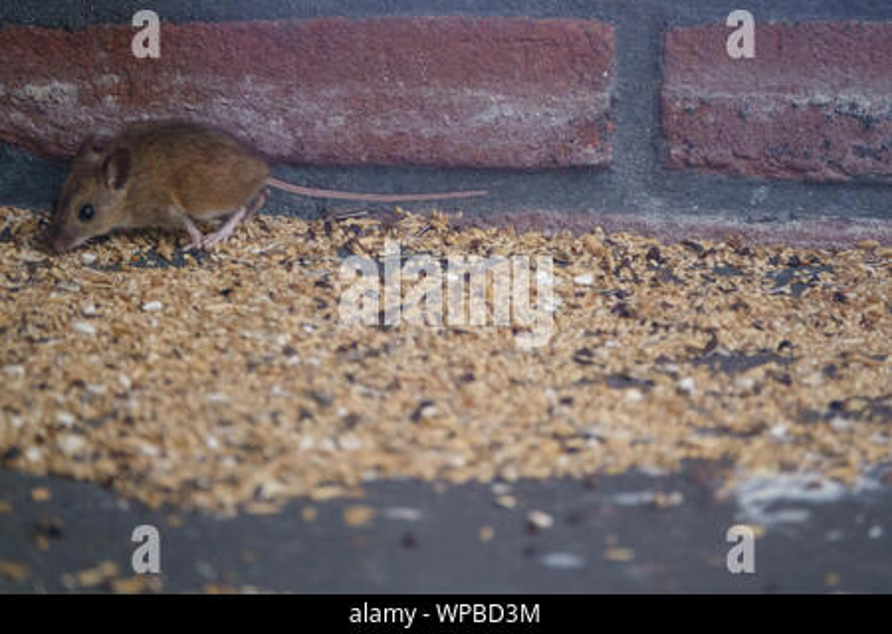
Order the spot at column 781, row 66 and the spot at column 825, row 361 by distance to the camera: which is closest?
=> The spot at column 825, row 361
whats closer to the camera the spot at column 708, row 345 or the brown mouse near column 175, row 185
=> The spot at column 708, row 345
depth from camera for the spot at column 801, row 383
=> 43.1 cm
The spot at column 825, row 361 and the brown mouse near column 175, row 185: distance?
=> 24.9 cm
